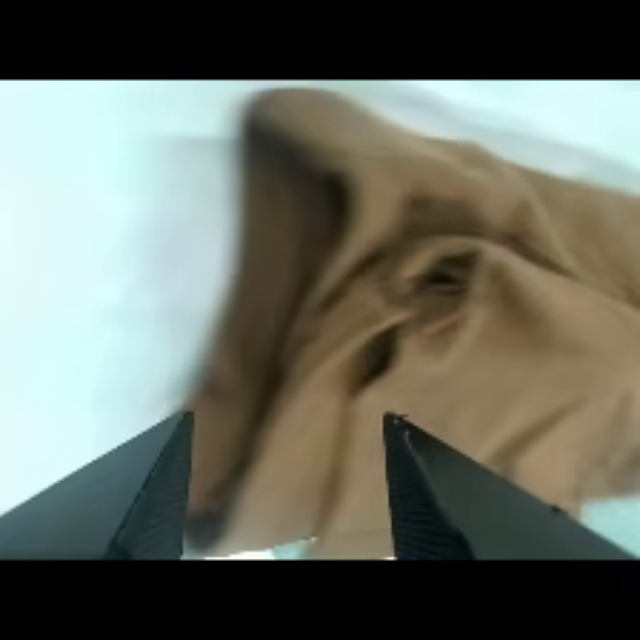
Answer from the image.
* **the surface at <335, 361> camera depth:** 260 mm
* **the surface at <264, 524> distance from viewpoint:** 270 mm
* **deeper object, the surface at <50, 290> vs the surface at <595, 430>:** the surface at <595, 430>
